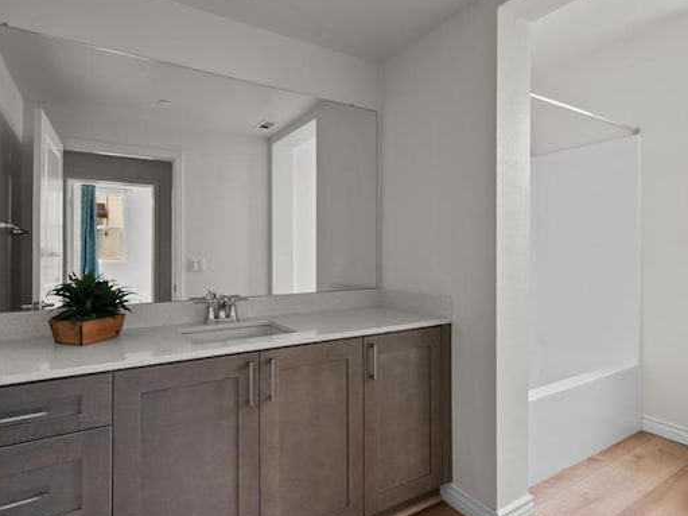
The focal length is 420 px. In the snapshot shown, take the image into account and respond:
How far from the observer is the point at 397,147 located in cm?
233

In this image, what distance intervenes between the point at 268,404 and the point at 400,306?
1.04m

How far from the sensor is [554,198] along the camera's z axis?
10.2 ft

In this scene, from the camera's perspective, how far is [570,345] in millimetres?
3025

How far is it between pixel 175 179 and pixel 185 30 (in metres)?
0.68

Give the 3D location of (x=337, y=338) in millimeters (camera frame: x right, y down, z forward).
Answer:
(-29, 324, 1667)

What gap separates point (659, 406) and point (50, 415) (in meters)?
3.23

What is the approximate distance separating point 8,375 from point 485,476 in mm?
1791

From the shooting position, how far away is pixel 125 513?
123 centimetres

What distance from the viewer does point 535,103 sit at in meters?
3.20

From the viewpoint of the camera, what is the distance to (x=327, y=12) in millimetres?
1942

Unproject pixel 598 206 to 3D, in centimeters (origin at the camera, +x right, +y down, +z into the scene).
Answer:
(174, -35, 289)

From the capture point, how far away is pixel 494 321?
5.84ft

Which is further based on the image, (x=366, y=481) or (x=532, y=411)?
(x=532, y=411)

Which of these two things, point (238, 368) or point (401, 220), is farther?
point (401, 220)

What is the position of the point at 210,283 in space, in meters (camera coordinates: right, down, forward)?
(-0.64, 0.12, 1.98)

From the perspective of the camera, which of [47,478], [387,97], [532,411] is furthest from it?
[387,97]

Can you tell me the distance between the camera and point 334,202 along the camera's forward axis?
7.84 ft

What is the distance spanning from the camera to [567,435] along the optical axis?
2.24 metres

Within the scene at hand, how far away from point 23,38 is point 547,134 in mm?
3184

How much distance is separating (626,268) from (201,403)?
2748 millimetres

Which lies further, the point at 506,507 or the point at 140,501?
the point at 506,507

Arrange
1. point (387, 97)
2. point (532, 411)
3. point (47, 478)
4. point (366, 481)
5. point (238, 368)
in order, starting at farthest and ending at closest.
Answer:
point (387, 97), point (532, 411), point (366, 481), point (238, 368), point (47, 478)
